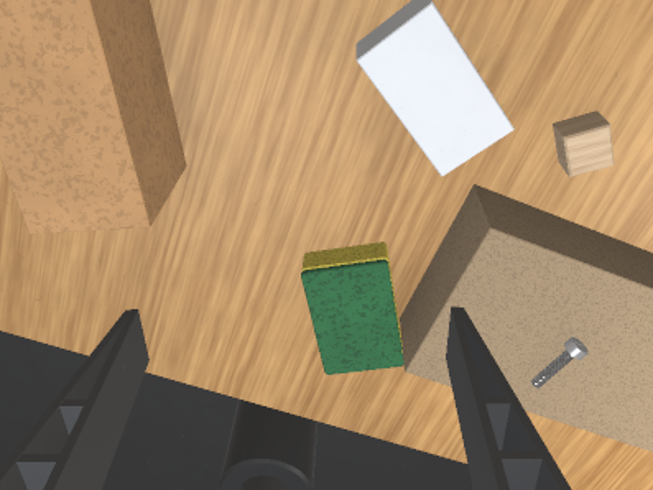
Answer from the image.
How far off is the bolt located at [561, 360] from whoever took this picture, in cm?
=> 43.0 cm.
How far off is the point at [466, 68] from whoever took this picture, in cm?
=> 36.6 cm.
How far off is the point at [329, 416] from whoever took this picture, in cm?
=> 57.1 cm.
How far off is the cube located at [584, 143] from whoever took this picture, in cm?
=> 40.2 cm.
